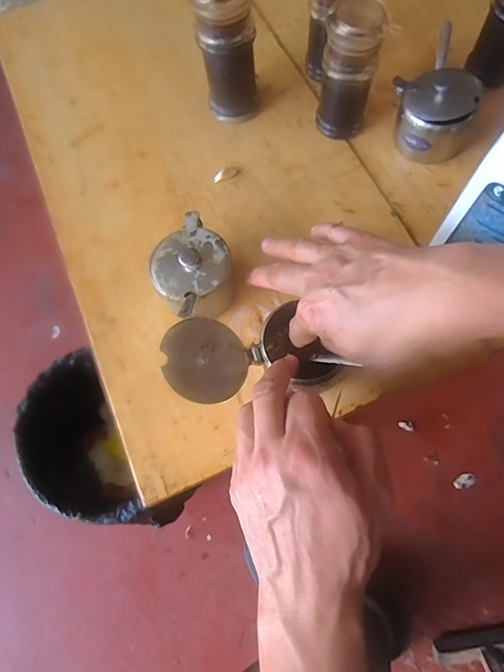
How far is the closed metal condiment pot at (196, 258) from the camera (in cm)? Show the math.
Opposite edges: (194, 211), (194, 315)
True size ≈ 9.6 cm
Size in the image = 315 − 211 = 104 px
Focal length ≈ 440 px
Depth = focal length × true size ÷ size in the image = 440 × 9.6 ÷ 104 = 40.6 cm
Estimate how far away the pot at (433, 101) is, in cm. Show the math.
Opposite edges: (445, 22), (445, 161)
True size ≈ 14.2 cm
Size in the image = 161 − 22 = 139 px
Depth = focal length × true size ÷ size in the image = 440 × 14.2 ÷ 139 = 44.9 cm
